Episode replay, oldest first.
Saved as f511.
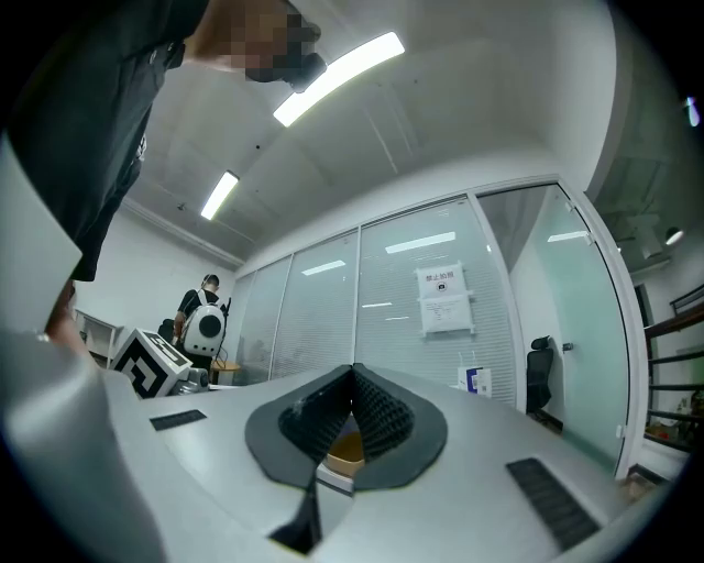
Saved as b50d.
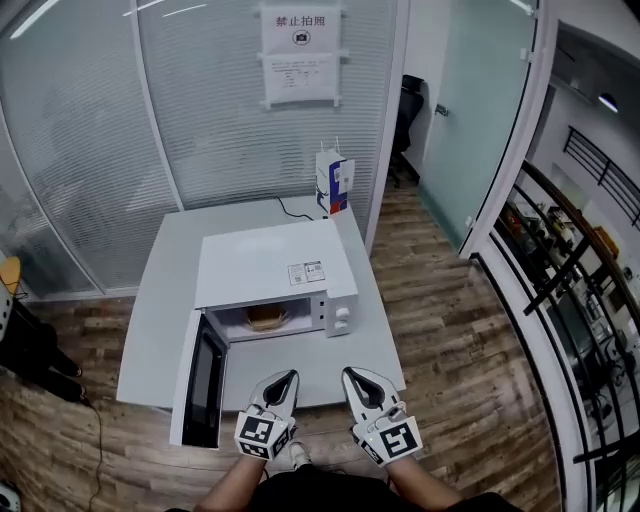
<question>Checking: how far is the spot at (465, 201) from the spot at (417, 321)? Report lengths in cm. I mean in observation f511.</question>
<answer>109 cm</answer>
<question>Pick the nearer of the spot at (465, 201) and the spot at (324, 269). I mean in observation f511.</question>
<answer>the spot at (465, 201)</answer>
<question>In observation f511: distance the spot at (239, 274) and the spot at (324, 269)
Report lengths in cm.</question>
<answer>277 cm</answer>
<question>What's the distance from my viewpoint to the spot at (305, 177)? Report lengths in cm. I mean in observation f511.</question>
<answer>237 cm</answer>
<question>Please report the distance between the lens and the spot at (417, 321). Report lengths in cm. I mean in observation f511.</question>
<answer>107 cm</answer>
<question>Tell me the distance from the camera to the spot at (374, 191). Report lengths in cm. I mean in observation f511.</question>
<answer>184 cm</answer>
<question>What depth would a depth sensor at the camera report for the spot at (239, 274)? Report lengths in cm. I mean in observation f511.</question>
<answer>334 cm</answer>
